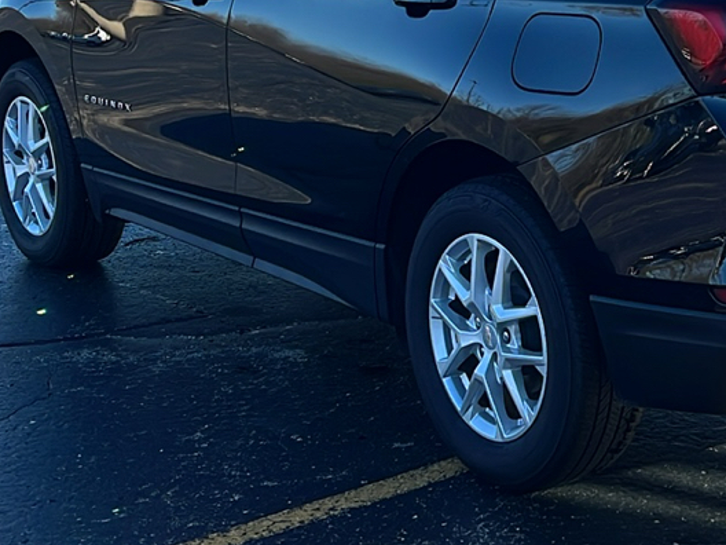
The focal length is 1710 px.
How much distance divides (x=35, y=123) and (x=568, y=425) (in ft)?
10.1

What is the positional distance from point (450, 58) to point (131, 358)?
6.02 feet

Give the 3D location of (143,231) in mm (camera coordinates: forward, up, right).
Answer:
(7128, 170, -873)

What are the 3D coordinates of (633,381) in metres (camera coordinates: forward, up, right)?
(3.75, -0.24, 0.59)

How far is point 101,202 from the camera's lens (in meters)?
6.01

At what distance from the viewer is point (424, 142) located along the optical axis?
4191 mm

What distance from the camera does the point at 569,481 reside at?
4.10m

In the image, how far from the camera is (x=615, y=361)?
3763 mm

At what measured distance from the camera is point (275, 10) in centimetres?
477

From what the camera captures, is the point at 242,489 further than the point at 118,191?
No

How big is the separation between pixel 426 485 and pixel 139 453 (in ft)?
2.65

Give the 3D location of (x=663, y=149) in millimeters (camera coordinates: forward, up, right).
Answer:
(3535, 255, 626)

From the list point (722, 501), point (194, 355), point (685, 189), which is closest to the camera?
point (685, 189)

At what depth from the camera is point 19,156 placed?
654cm

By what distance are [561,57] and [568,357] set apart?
2.22 feet

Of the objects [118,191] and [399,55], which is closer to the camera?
[399,55]

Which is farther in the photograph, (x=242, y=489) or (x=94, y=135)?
(x=94, y=135)

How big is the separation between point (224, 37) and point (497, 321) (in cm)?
140

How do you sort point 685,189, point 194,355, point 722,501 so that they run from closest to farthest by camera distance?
point 685,189 → point 722,501 → point 194,355

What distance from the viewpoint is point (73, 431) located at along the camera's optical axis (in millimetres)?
4868

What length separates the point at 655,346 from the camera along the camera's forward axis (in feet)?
12.0

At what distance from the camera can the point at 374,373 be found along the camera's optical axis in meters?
5.23

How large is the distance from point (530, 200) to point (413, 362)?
67 centimetres
